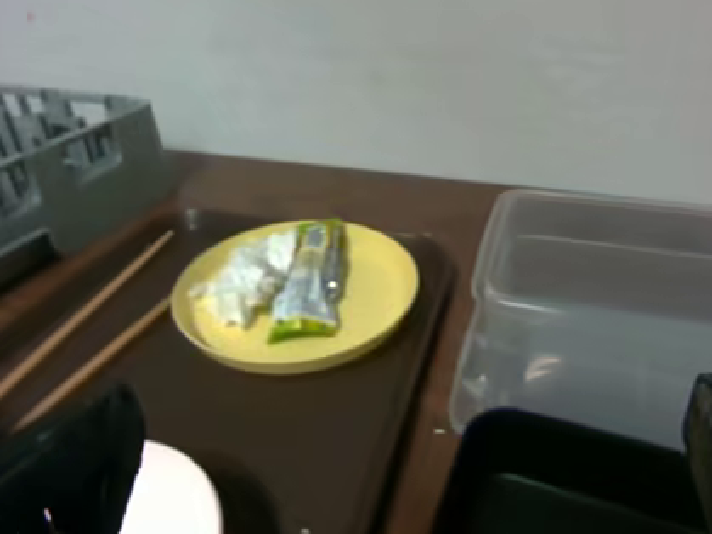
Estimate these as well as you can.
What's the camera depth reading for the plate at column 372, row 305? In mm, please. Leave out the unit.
419
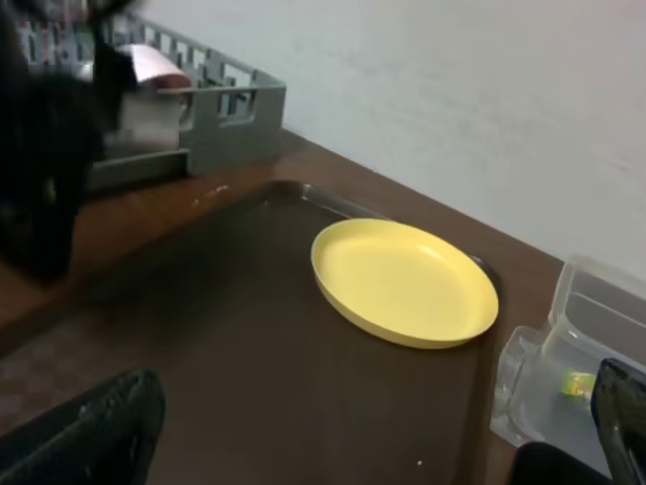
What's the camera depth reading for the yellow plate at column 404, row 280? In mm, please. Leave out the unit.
432
